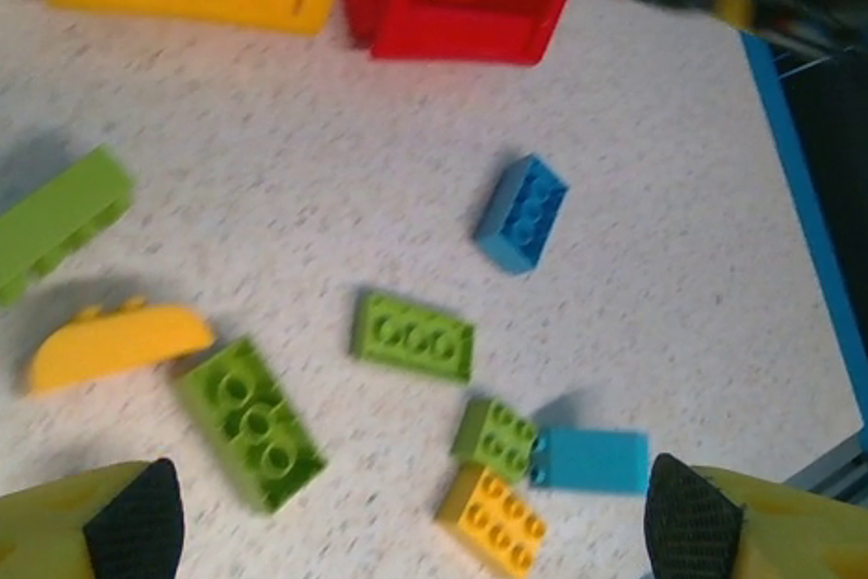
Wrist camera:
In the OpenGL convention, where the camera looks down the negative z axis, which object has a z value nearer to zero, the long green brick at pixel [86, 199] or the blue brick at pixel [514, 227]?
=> the long green brick
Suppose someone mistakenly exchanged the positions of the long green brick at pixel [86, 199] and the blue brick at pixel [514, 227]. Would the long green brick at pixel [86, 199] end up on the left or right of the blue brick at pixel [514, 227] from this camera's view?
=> right
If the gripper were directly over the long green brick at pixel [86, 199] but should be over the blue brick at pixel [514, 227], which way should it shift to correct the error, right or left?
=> right
